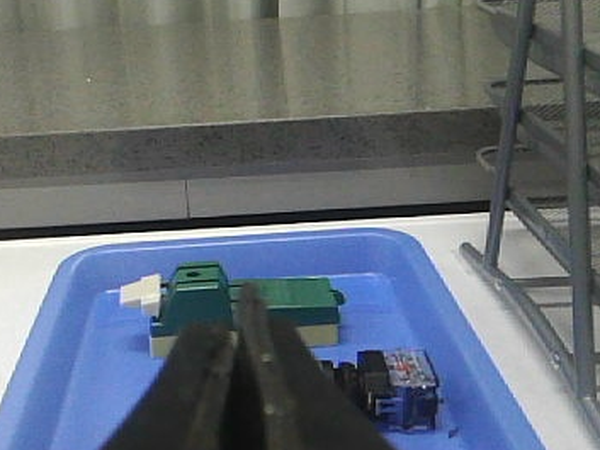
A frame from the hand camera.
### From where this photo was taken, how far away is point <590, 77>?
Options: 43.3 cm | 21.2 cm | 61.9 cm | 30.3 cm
43.3 cm

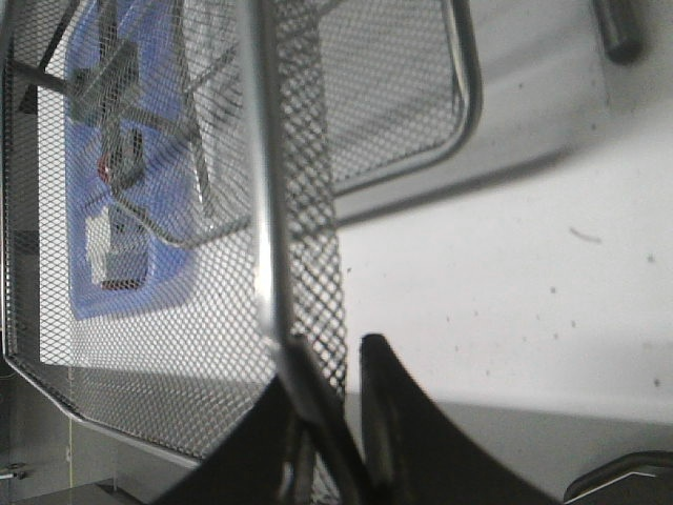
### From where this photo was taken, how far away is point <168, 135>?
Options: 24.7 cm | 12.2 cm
24.7 cm

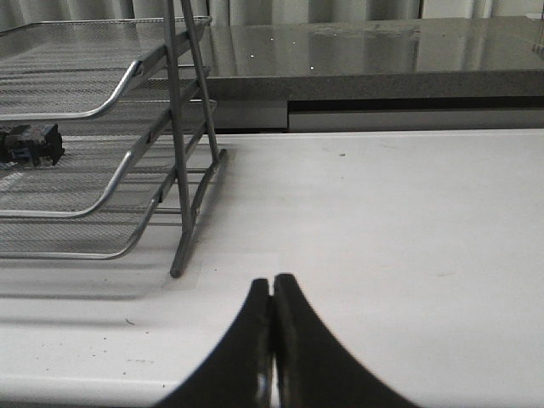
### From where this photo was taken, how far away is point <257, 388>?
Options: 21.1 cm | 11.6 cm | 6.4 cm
6.4 cm

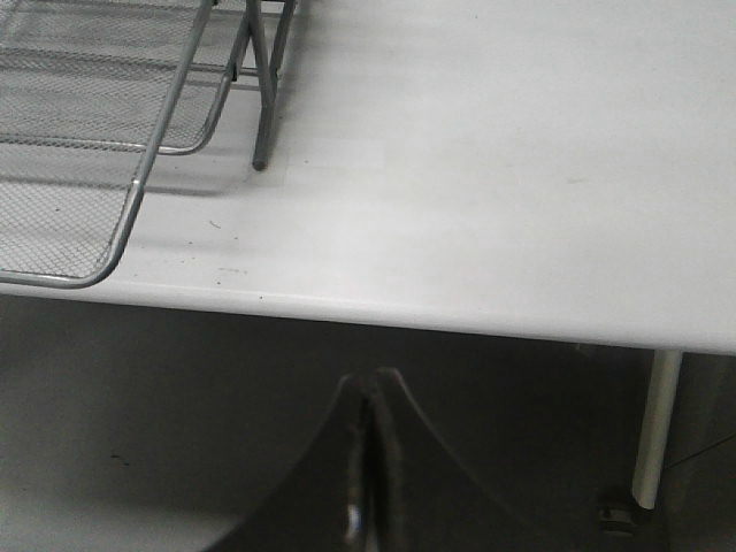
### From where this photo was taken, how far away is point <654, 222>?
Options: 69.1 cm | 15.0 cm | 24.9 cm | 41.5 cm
41.5 cm

